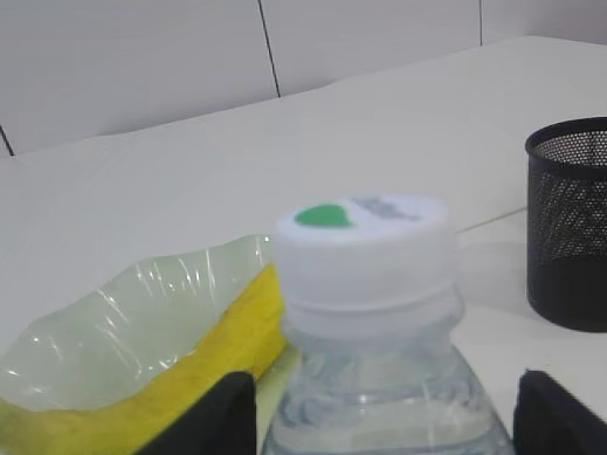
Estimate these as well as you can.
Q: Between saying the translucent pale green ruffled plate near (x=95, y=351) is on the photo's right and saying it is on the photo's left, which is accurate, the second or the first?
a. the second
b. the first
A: a.
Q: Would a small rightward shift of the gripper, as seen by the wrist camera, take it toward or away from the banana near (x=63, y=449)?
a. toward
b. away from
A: b.
